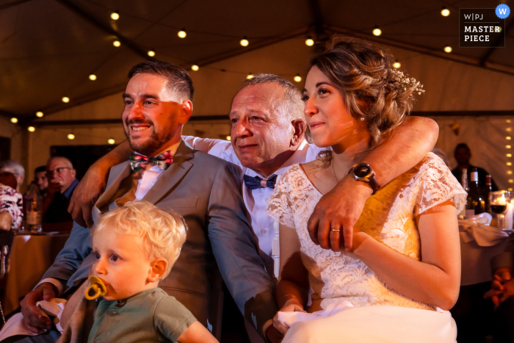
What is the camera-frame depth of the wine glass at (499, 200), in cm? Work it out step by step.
Edges: (499, 190), (499, 213)
Actual size across the line of sight ≈ 17.1 cm
Apparent size = 213 − 190 = 23 px
Focal length ≈ 450 px
Depth = focal length × actual size / apparent size = 450 × 17.1 / 23 = 334.6 cm
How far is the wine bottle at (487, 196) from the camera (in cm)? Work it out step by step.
Edges: (487, 174), (487, 212)
Actual size across the line of sight ≈ 35.9 cm
Apparent size = 212 − 174 = 38 px
Depth = focal length × actual size / apparent size = 450 × 35.9 / 38 = 425.1 cm
